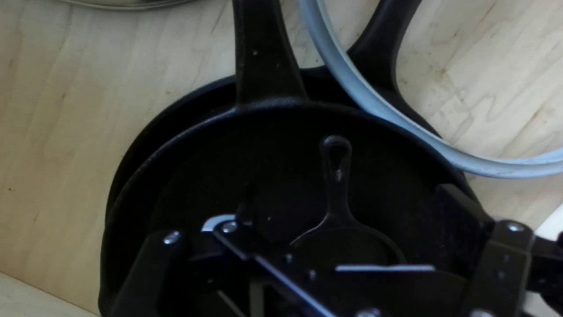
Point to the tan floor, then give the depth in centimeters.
(56, 132), 23.1 centimetres
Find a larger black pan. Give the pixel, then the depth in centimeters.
(197, 176), 22.0 centimetres
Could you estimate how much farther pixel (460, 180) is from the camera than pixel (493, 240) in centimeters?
9.1 centimetres
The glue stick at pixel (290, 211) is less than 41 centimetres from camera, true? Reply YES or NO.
This image doesn't seem to have a glue stick in it.
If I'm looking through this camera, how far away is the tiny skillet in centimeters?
21.7 centimetres
